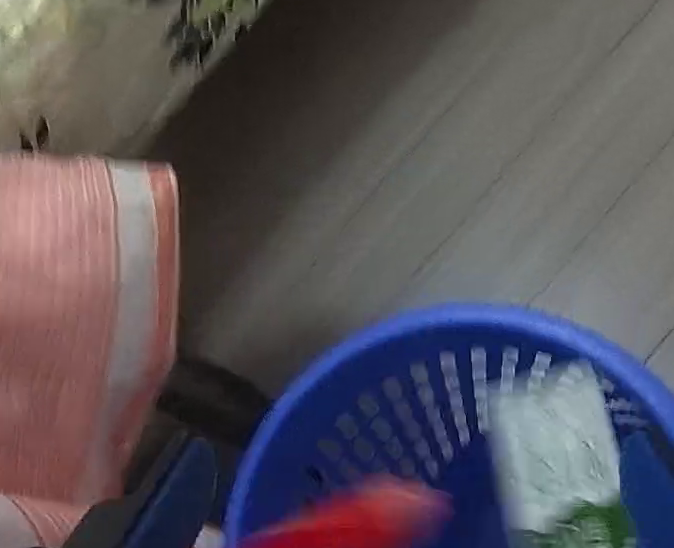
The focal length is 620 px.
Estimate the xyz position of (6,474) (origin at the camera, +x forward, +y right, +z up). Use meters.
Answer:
(0.259, -0.164, -0.095)

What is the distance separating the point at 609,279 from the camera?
1.635ft

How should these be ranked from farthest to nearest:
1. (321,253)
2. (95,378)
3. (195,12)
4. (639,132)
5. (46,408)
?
(321,253) → (195,12) → (639,132) → (95,378) → (46,408)

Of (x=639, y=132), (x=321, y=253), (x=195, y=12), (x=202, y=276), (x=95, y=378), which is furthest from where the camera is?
(x=202, y=276)

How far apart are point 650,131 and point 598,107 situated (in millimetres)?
63

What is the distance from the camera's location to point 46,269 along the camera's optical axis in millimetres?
324

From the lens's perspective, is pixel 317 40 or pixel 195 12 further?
pixel 317 40

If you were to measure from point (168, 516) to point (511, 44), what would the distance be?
68.0 cm

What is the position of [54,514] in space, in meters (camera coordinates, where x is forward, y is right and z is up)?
(0.258, -0.139, -0.113)

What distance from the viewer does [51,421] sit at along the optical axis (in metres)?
0.300

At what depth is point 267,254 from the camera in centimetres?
75.9

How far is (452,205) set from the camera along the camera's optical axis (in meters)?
0.626

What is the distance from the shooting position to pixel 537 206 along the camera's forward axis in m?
0.565

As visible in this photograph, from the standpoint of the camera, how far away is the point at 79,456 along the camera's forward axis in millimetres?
313

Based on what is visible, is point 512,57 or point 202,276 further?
point 202,276

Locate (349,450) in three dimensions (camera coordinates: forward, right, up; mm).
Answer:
(339, 6, -100)

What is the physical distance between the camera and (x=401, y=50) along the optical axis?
2.476 feet

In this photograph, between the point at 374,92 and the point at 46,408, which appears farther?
the point at 374,92

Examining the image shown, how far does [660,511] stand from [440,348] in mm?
220

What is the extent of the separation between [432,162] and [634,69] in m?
0.241

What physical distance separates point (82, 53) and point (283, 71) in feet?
1.244

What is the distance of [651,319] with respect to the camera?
46.4 centimetres

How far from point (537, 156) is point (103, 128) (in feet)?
1.484
